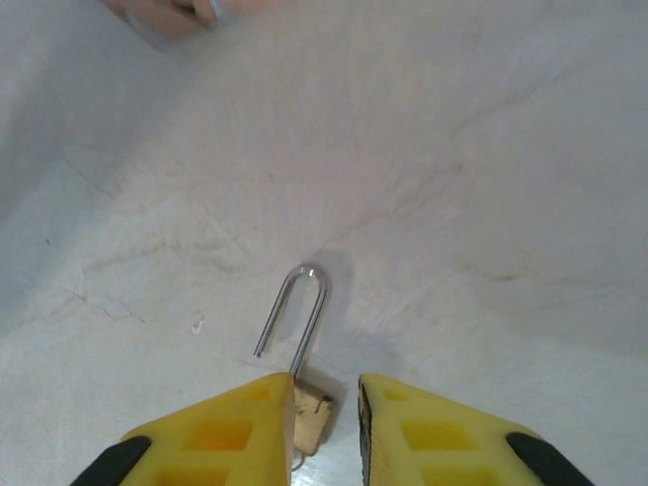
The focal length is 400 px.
**Compute the depth of the point at (329, 365) in camera coordinates. Round it.**
That's 19 centimeters.

**Compute the depth of the point at (313, 315) in camera coordinates. Round it.**
That's 20 centimeters.

**Compute the depth of the point at (623, 250) in camera coordinates. Round it.**
That's 16 centimeters.

**Compute the depth of the point at (217, 222) in camera coordinates. Round it.**
That's 23 centimeters.

**Compute the depth of the point at (546, 89) in camera coordinates. Round it.**
That's 18 centimeters.

**Compute the depth of the point at (440, 318) in camera coordinates. Round it.**
That's 18 centimeters.

